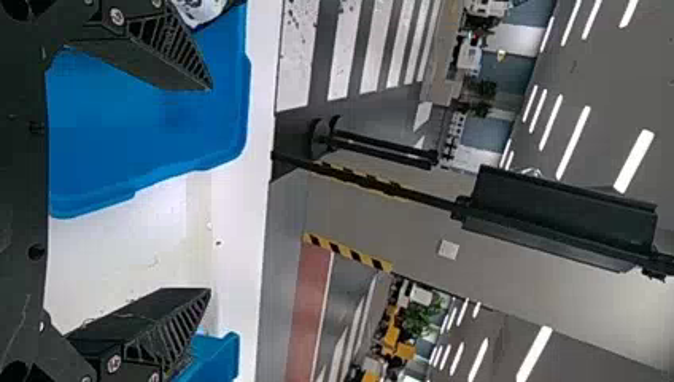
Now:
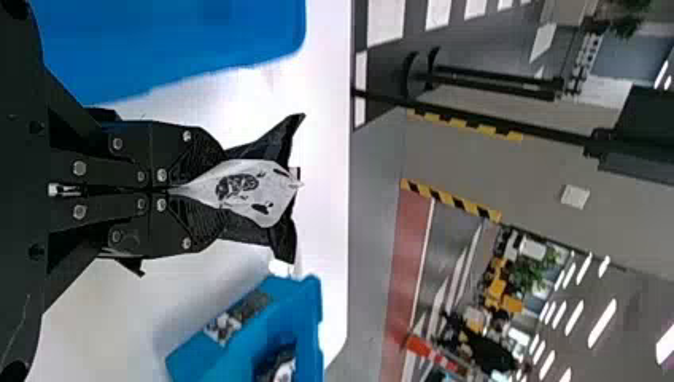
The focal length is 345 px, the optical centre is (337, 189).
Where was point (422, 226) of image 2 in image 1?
[322, 278]
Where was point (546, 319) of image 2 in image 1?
[434, 362]
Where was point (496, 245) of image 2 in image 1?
[390, 294]
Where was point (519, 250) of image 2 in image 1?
[410, 297]
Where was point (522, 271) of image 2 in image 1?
[413, 317]
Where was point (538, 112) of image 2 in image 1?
[417, 178]
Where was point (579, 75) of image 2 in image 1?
[451, 143]
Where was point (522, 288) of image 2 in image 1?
[413, 334]
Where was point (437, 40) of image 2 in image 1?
[337, 109]
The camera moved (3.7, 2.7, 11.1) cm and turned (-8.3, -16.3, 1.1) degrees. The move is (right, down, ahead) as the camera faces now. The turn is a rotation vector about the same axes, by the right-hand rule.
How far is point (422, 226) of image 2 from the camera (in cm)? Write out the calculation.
In image 1: (322, 278)
Lens distortion: small
Without the rotation = (322, 278) rotated by (8.3, 16.3, -1.1) degrees = (422, 227)
Parallax in y = 227 - 226 = 1 px, too small to triangulate
Depth ≈ 376.4 cm
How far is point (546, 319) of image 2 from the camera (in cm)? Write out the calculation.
In image 1: (434, 362)
Lens distortion: small
Without the rotation = (434, 362) rotated by (8.3, 16.3, -1.1) degrees = (545, 318)
Parallax in x = 545 - 546 = -1 px, too small to triangulate
Depth ≈ 898.0 cm
